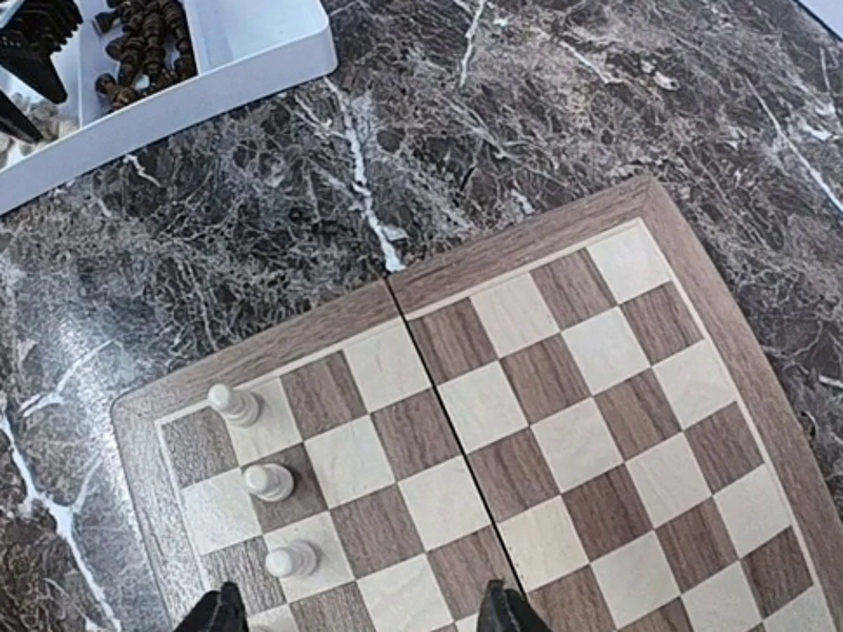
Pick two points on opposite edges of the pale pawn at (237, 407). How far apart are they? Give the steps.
Actual size ≈ 2.3 cm
Opposite edges: (207, 398), (258, 414)
Size in the image = sqrt((258 - 207)^2 + (414 - 398)^2) = 53 px
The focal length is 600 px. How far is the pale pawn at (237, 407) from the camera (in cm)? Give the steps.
Depth = focal length * actual size / size in the image = 600 * 2.3 / 53 = 26.0 cm
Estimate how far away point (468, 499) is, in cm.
22.5
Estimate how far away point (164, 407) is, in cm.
25.9
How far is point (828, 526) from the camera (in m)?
0.193
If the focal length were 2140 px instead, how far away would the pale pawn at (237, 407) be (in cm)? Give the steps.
Depth = focal length * actual size / size in the image = 2140 * 2.3 / 53 = 92.9 cm
